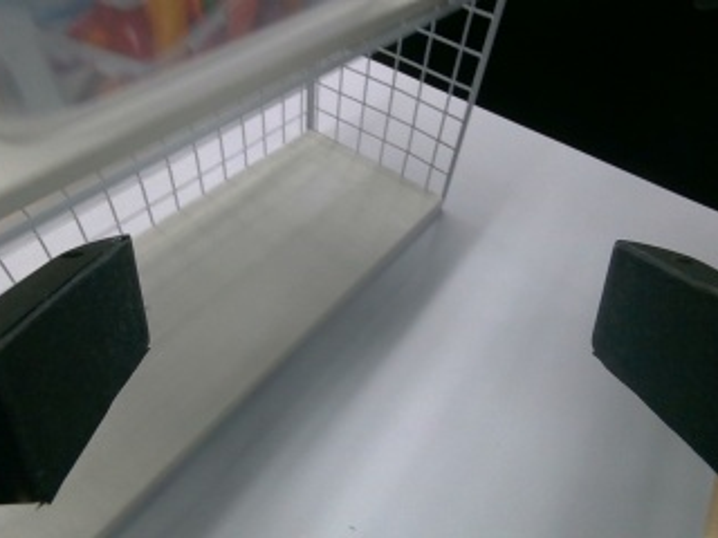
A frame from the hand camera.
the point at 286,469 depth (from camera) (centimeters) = 27.5
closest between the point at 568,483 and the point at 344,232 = point at 568,483
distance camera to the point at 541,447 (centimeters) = 30.3
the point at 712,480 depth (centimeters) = 30.1
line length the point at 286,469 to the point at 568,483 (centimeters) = 16.5
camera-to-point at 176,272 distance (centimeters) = 34.1
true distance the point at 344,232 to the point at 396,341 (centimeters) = 9.9
